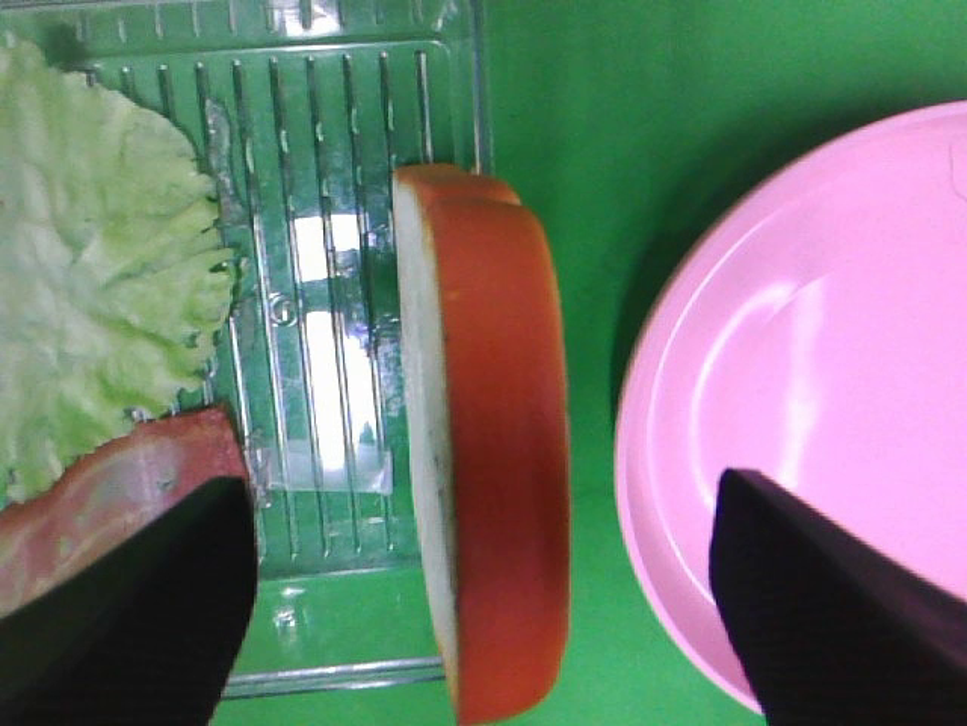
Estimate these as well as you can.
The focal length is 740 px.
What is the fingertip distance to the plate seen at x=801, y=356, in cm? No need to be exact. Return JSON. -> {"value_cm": 17}
